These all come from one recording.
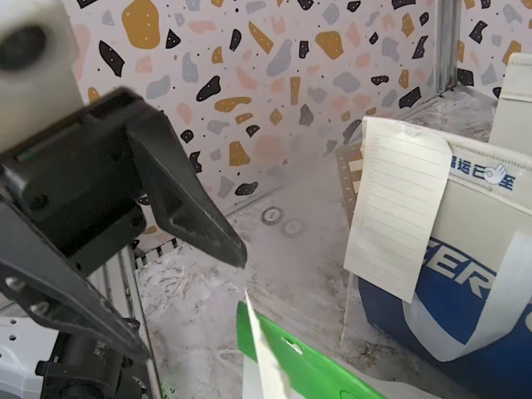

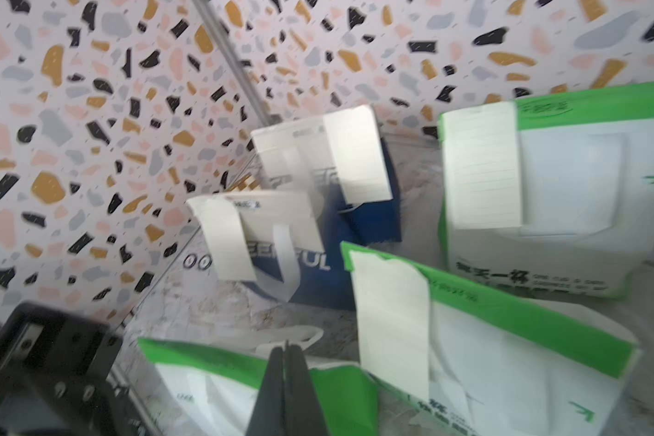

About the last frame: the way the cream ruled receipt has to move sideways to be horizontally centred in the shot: left.
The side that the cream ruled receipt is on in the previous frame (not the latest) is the right.
